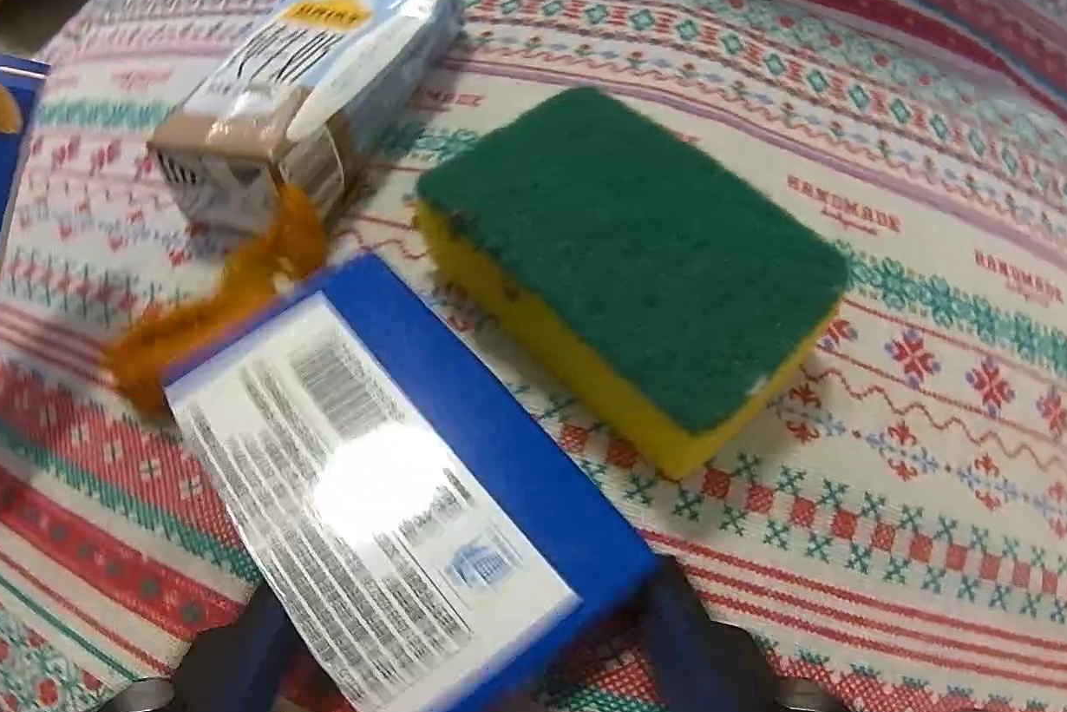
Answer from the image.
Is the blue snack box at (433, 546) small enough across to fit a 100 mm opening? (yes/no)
yes
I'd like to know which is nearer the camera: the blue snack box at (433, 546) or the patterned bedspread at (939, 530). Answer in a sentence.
I'd say the blue snack box.
